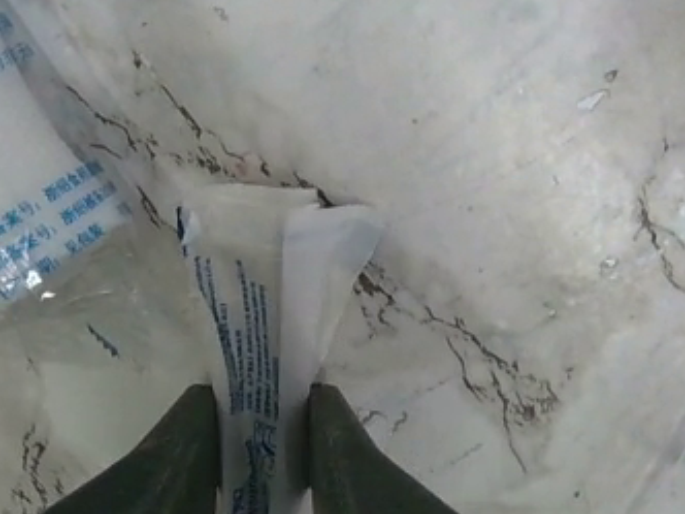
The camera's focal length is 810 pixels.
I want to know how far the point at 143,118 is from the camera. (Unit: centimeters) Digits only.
13.4
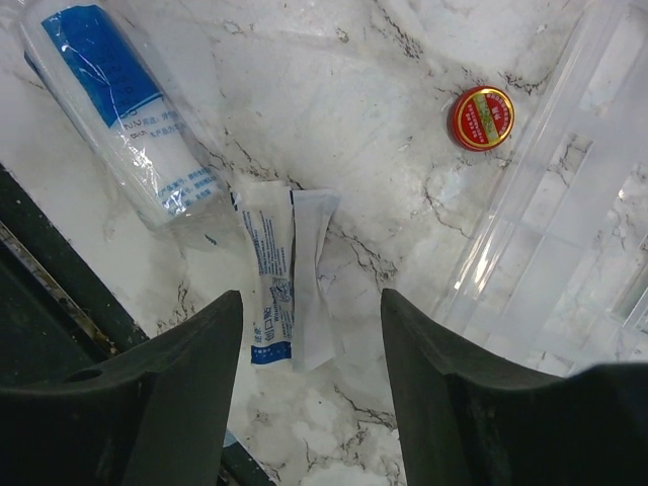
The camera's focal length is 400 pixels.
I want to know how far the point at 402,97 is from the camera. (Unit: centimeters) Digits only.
16.5
